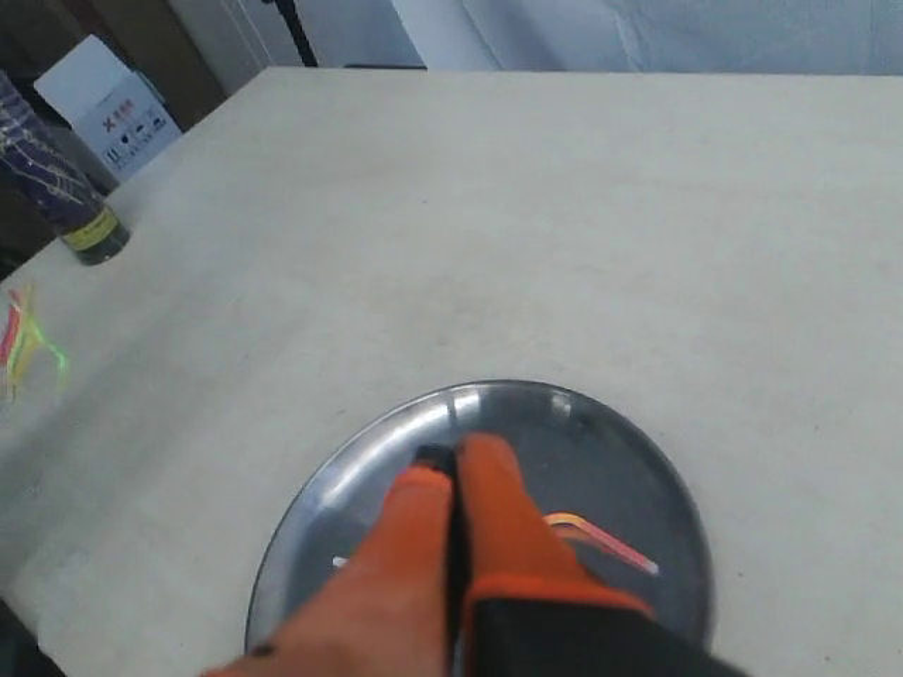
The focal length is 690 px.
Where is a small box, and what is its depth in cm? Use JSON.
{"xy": [107, 102], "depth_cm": 154.5}
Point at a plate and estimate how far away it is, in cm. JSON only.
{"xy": [590, 466], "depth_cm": 42.0}
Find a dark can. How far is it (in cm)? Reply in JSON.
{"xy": [43, 172], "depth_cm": 71.7}
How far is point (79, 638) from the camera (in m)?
0.46
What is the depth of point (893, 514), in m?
0.35
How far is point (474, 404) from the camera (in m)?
0.47
